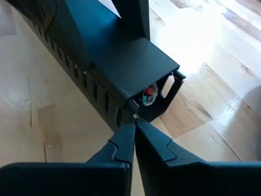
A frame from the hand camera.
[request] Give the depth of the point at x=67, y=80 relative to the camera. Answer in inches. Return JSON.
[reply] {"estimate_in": 6.4}
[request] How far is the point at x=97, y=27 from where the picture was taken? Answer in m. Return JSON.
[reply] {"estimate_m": 0.136}
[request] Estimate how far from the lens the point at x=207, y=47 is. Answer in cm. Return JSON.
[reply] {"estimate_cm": 21.6}
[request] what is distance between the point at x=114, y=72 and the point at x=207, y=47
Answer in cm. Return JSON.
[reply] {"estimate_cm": 15.2}
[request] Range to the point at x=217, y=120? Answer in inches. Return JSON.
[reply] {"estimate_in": 6.2}
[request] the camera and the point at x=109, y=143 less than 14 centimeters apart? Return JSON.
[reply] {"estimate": true}
